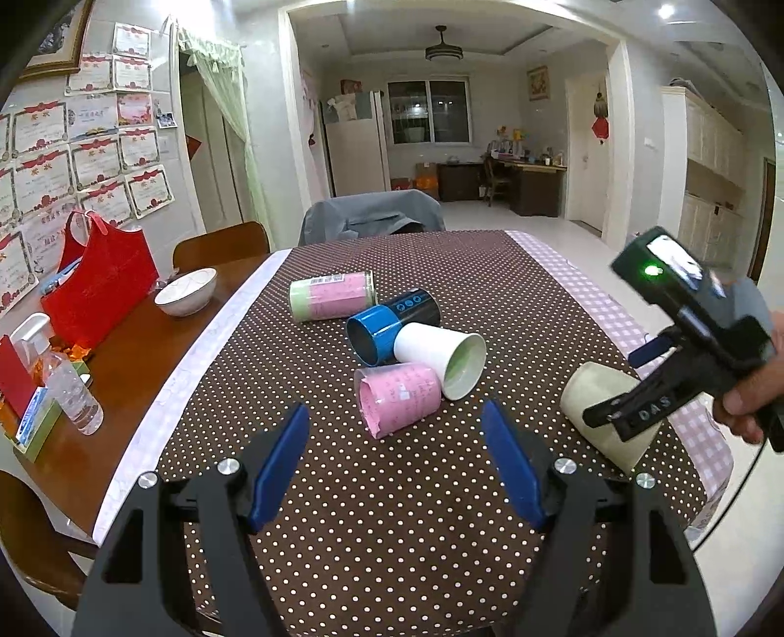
**the pink-green can at [331, 297], width
Measure in centimeters. Number only.**
7

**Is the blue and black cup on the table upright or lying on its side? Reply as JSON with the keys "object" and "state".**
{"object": "blue and black cup", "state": "lying on its side"}

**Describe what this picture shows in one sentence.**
A table with a dark polka-dot cloth holds several cups and a can in a home, with blue-padded gripper jaws in front and a hand holding another gripper device on the right.

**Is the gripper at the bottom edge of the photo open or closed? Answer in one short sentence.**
The gripper is open.

**Is the width of the pink cup at [400, 400] above 3 cm? True or false?**
True.

**Could you estimate how far the blue cup at [387, 326] is from the camera (centimeters)? Number only.**
34

**The desk at [520, 184] is how far from the camera (centimeters)? Number only.**
329

